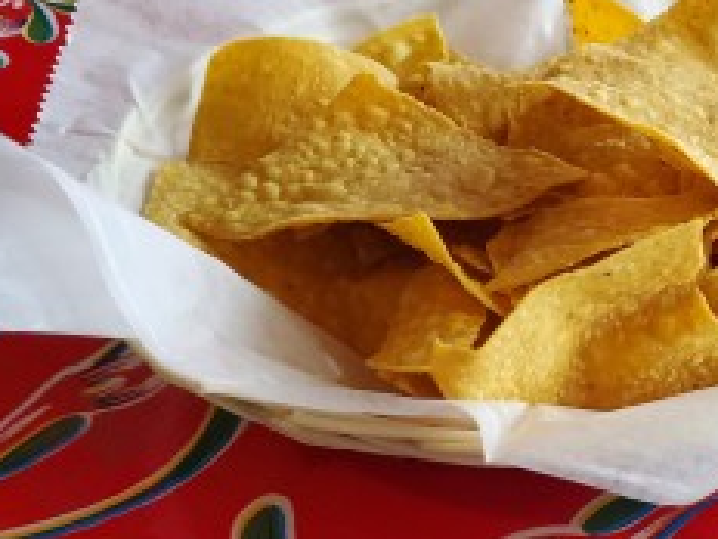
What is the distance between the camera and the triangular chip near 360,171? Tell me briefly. Looks like 47.7 cm.
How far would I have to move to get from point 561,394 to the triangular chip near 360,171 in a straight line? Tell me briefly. My estimate is 7.4 cm.
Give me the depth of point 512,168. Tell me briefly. Depth: 47.4 cm.
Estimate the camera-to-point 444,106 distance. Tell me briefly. 49.6 cm, roughly.
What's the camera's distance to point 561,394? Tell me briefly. Roughly 44.3 cm.
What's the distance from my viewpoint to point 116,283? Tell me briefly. It's about 42.7 cm away.
